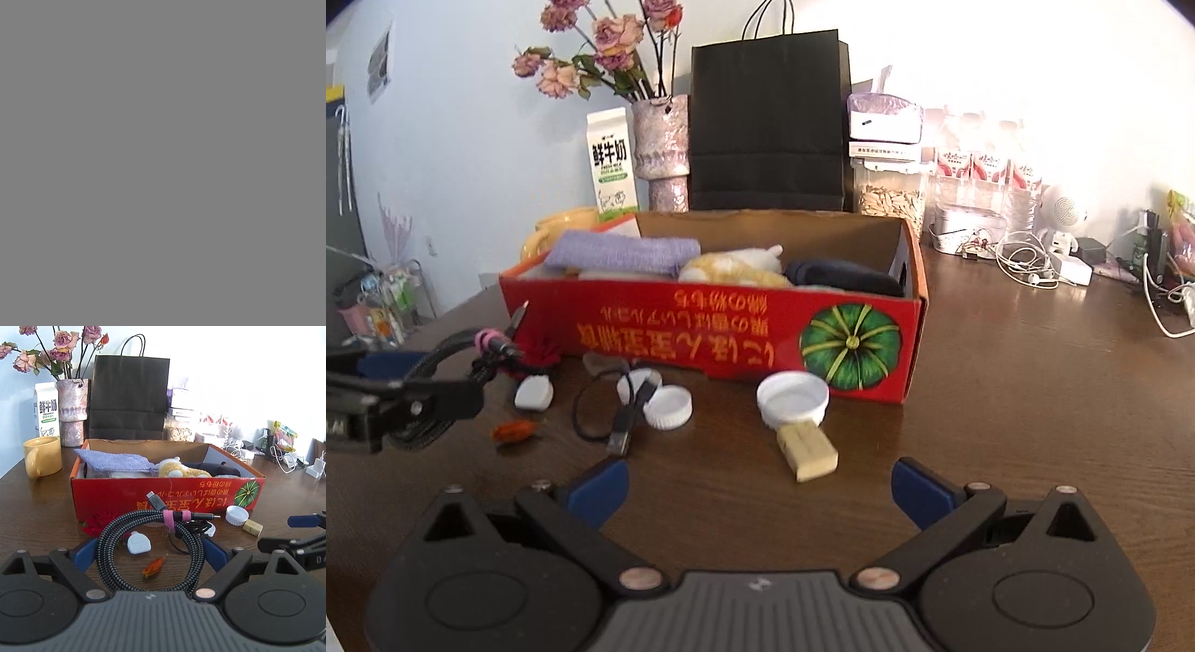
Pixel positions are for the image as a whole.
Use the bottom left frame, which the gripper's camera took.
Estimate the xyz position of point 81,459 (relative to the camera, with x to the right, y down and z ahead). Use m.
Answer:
(-0.135, -0.050, 0.286)

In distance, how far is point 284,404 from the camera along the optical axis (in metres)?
0.79

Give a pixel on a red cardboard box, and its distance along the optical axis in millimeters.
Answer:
(127, 491), 244 millimeters

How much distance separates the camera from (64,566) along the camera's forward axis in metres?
0.07

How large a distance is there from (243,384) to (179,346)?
0.33 metres

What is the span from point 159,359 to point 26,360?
0.42 meters

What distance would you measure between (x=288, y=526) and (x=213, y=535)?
0.573ft

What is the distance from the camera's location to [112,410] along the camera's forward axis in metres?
0.56

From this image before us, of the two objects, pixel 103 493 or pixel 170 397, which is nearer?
pixel 103 493

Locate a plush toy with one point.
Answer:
[178,470]

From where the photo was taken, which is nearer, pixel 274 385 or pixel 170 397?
pixel 170 397

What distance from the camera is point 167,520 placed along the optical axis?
15.7 centimetres

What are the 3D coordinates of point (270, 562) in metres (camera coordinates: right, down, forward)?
(0.054, 0.036, 0.077)

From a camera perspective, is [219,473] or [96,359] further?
[96,359]

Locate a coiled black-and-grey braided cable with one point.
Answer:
[112,539]

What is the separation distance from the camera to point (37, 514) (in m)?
0.25

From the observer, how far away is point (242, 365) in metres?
0.66

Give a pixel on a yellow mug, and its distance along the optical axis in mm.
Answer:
(42,456), 344 mm

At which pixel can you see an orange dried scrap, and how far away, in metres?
(154, 567), 0.191 metres

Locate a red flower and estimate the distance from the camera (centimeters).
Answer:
(97, 524), 21.4 centimeters

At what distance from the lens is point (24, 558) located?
70 millimetres

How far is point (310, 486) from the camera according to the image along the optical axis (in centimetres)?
54.0

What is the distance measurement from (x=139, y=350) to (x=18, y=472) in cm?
59.6
